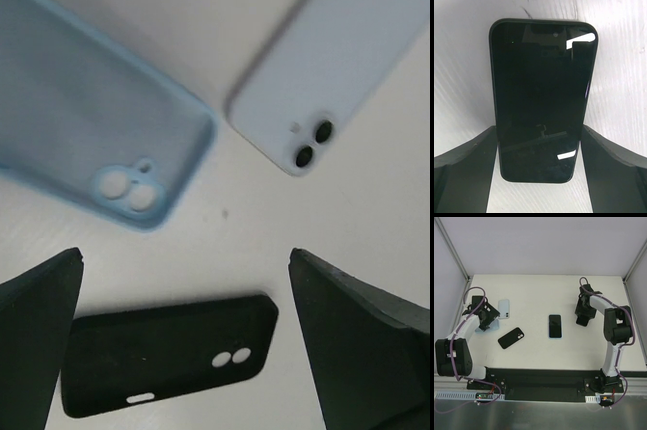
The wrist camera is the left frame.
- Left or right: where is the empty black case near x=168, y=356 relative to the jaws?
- Left.
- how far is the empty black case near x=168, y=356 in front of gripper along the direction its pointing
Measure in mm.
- About 7 mm.
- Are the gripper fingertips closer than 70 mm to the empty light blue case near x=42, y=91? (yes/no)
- No.
